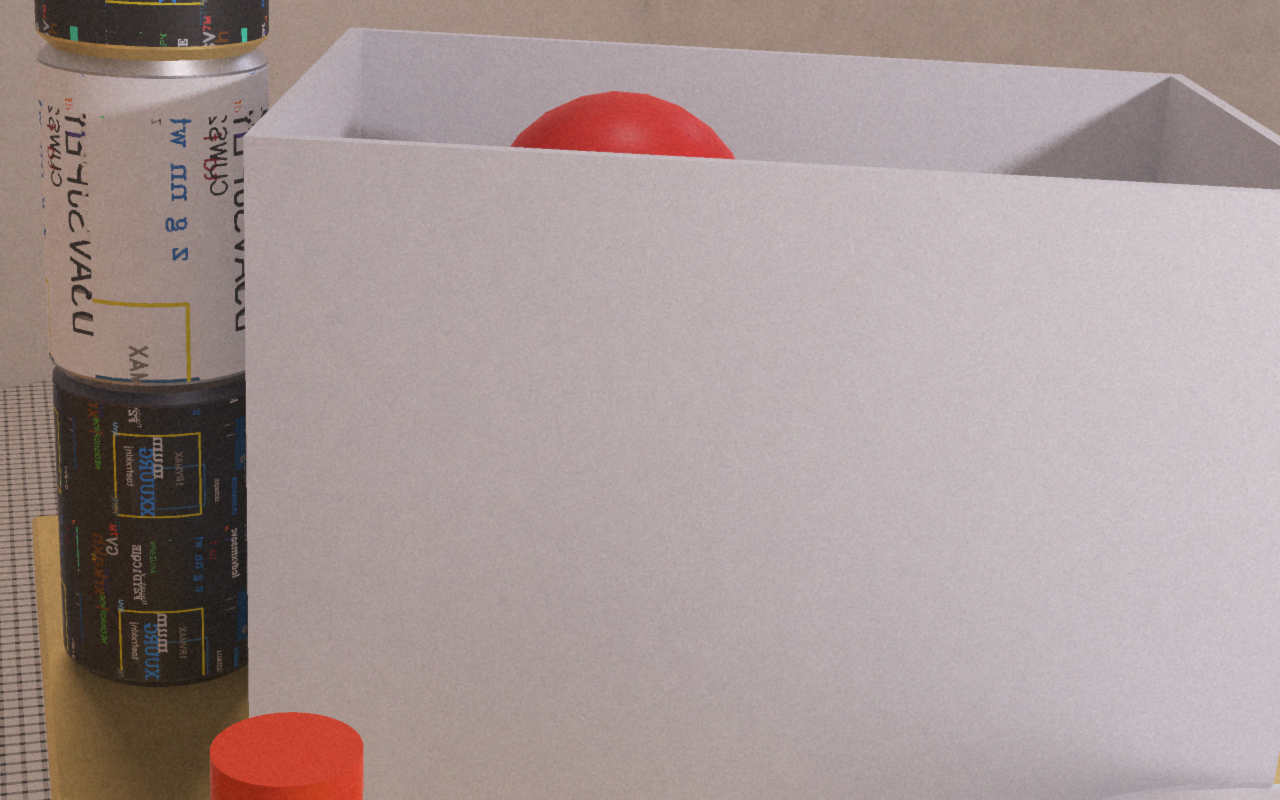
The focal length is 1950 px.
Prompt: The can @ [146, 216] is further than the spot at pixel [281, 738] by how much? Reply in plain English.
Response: Taking the spot at pixel [281, 738] as the reference, the can @ [146, 216] is farther away by 23.2cm.

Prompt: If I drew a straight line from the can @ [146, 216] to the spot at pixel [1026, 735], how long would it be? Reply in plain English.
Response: Measured point to point, the can @ [146, 216] and the spot at pixel [1026, 735] are 31.6cm apart.

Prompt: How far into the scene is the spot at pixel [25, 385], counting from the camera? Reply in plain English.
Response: The distance between the lens and the spot at pixel [25, 385] is 344.8cm.

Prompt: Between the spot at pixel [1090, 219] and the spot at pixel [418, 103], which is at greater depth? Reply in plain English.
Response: Comparing the spot at pixel [1090, 219] with the spot at pixel [418, 103], the object at greater depth is the spot at pixel [418, 103].

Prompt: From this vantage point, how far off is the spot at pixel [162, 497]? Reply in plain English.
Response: Relative to the camera, the spot at pixel [162, 497] sits at a depth of 65.7cm.

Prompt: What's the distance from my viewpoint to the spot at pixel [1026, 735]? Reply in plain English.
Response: The spot at pixel [1026, 735] has a depth from the camera of 56.7cm.

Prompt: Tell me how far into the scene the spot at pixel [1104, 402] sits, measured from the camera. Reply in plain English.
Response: The spot at pixel [1104, 402] has a depth from the camera of 53.4cm.

